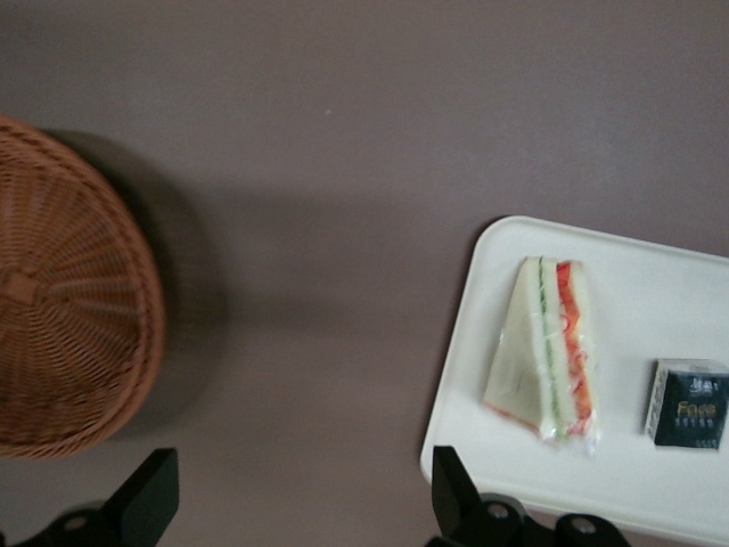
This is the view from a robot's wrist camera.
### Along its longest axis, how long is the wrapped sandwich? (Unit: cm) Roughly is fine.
about 14 cm

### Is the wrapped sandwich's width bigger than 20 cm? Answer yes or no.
no

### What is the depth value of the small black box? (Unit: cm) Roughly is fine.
about 38 cm

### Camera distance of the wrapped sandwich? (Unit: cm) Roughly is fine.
about 34 cm

